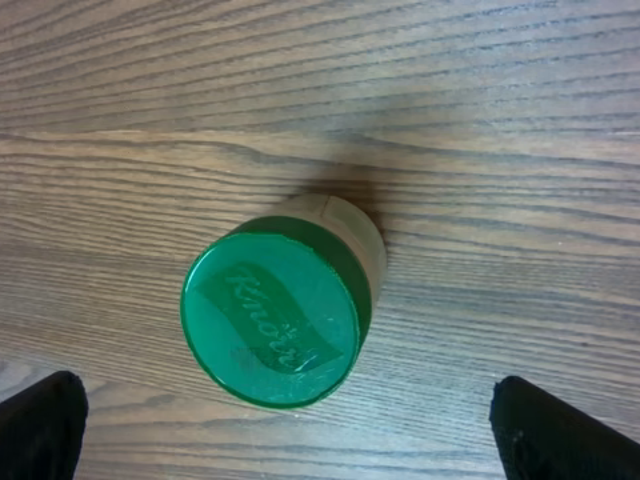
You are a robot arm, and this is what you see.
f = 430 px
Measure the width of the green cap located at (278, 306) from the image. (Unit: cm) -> 6.2cm
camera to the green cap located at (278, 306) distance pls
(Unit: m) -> 0.143m
